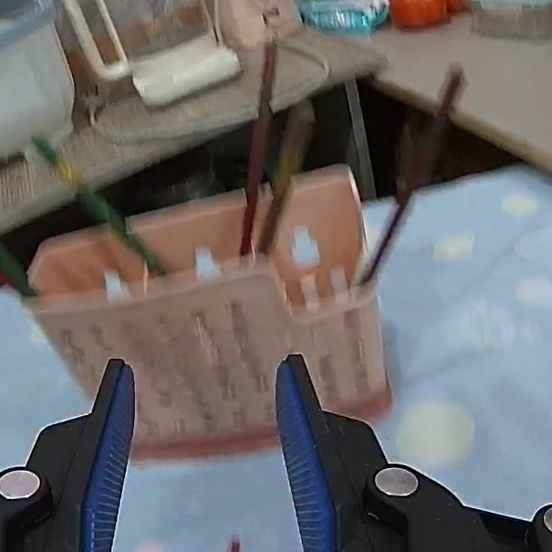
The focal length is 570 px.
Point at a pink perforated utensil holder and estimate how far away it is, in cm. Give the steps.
Position in the image: (203, 334)
Opposite edges: (66, 364), (372, 286)
Size in pixels = sqrt((372 - 66)^2 + (364 - 286)^2) = 316 px
Real size: about 17.5 cm
Depth = focal length * real size / size in pixels = 570 * 17.5 / 316 = 31.6 cm
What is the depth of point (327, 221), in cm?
31.9
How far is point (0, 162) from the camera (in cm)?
74.8
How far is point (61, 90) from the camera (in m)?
0.704
